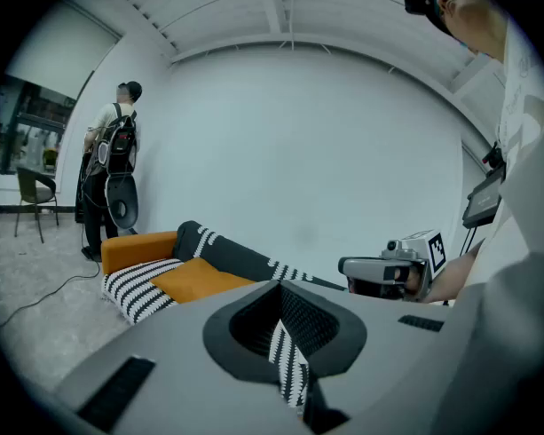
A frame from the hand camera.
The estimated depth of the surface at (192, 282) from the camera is 23 inches.
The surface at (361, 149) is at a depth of 30 inches.
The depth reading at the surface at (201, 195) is 40 inches.
